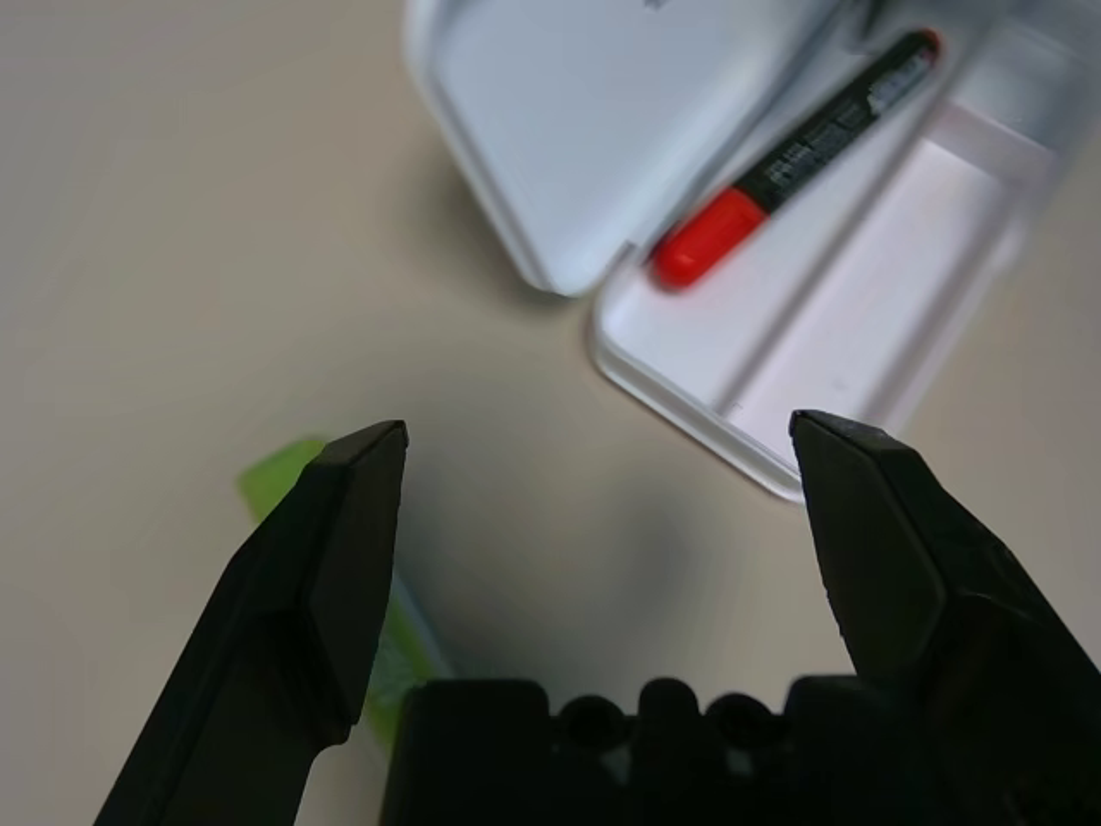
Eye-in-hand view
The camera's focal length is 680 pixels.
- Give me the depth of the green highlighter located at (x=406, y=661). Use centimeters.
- approx. 16.4 centimeters
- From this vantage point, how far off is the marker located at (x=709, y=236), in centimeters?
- approx. 19.6 centimeters
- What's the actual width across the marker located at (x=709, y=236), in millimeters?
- approx. 14 millimeters
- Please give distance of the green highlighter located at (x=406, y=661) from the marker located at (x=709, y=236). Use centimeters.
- approx. 14.1 centimeters
